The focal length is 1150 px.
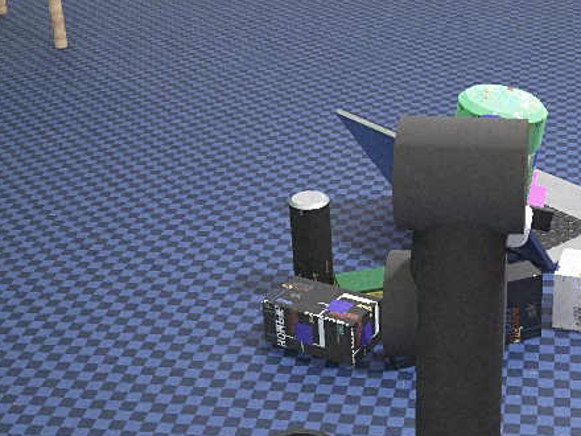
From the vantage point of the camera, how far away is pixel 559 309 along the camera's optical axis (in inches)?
55.70

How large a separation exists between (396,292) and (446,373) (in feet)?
0.246

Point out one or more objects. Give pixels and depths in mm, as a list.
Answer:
- box (322, 320): 1379 mm
- can (312, 237): 1503 mm

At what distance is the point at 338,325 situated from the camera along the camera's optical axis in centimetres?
136.7

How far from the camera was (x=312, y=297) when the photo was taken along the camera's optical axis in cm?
142.3

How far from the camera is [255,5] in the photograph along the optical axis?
2.879 meters

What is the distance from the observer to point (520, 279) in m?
1.367

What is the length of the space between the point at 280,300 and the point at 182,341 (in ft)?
0.462

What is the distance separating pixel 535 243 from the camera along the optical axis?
151.8cm

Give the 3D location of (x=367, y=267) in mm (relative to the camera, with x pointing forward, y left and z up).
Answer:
(1606, -108, -69)

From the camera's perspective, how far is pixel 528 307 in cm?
138.7

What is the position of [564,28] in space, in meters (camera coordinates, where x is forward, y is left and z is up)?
(2.563, -0.620, 0.430)

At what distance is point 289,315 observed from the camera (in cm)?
140.7
